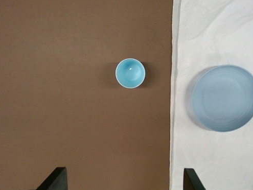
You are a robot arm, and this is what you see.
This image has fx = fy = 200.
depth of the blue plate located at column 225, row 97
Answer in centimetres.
57.2 cm or so.

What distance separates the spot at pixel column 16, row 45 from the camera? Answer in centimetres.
It's about 61.1 cm away.

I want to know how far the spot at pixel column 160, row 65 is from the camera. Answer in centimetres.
Somewhere near 58.5 cm.

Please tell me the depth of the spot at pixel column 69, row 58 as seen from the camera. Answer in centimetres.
It's 60.4 cm away.

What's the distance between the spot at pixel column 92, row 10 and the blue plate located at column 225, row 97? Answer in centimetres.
About 46.1 cm, straight-line.

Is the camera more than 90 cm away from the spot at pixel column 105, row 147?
No

